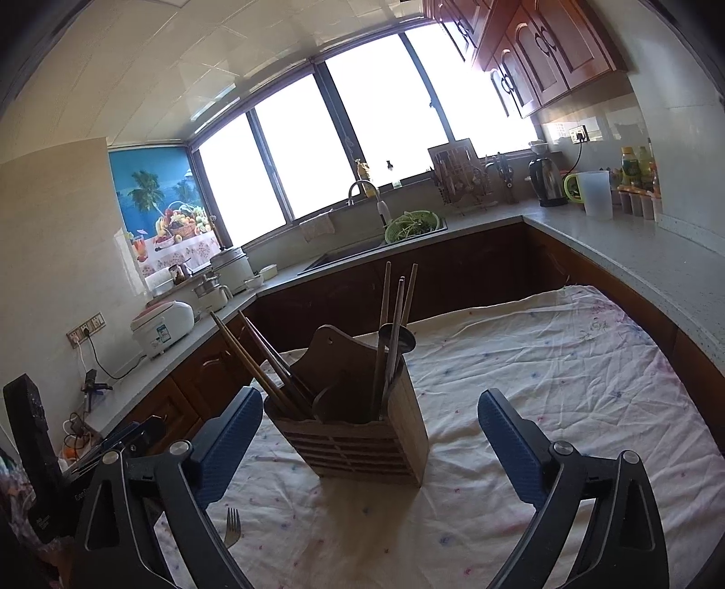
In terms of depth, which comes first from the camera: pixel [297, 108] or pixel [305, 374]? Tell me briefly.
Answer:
Should be pixel [305, 374].
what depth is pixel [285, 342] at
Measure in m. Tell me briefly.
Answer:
It's 1.59 meters away.
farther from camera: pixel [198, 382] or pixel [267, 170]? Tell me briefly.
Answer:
It would be pixel [267, 170].
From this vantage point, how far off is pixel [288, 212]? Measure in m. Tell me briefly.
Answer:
2.00 meters, roughly.
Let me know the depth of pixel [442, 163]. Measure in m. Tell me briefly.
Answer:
It's about 1.32 meters away.
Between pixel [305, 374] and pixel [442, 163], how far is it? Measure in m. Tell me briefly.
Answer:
1.42 meters
